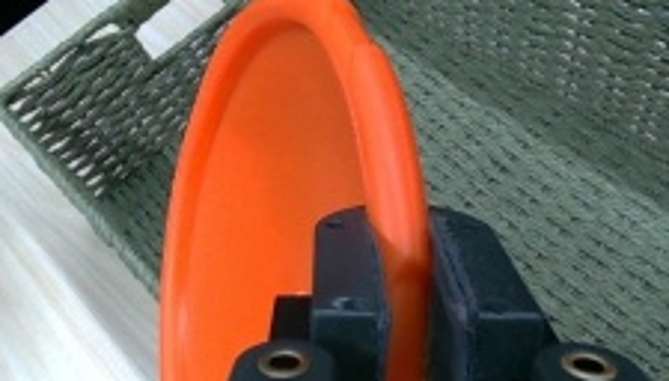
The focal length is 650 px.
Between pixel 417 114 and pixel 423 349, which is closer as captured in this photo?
pixel 423 349

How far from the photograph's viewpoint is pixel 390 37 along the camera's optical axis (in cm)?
46.6

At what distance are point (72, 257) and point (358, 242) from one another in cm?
38.7

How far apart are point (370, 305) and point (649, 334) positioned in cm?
30.2

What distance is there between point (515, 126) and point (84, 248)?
11.60 inches

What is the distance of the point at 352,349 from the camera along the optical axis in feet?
0.242

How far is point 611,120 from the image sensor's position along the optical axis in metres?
0.385

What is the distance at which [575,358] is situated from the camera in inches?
2.69

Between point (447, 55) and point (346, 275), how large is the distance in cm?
38.7

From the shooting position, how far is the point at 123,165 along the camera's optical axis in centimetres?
43.6

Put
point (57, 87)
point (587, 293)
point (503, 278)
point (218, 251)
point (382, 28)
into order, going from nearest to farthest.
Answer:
point (503, 278) < point (218, 251) < point (587, 293) < point (57, 87) < point (382, 28)

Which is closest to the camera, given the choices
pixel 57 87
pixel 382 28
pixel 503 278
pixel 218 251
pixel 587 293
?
pixel 503 278

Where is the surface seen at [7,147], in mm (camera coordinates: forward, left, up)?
(502, 254, 33)

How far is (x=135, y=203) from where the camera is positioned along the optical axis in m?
0.435

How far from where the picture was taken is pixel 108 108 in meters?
0.401

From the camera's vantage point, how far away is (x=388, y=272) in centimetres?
9.0

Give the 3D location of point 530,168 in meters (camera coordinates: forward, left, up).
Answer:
(0.390, -0.118, 0.013)

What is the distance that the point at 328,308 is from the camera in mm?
75

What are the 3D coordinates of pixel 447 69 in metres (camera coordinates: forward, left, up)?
(0.441, -0.076, 0.081)

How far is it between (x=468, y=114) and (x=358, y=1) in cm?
13.5

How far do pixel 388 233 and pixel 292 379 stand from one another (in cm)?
3.2

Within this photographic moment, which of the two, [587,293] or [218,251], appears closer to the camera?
[218,251]

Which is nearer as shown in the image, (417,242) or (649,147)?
(417,242)
